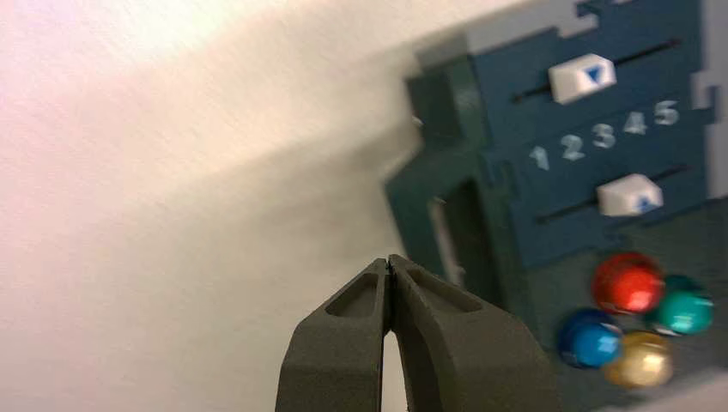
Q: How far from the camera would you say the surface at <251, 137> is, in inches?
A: 9.0 in
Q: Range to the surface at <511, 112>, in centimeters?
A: 15.4 cm
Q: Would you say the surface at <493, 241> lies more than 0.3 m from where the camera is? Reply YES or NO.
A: NO
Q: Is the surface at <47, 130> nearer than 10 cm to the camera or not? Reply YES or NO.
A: NO
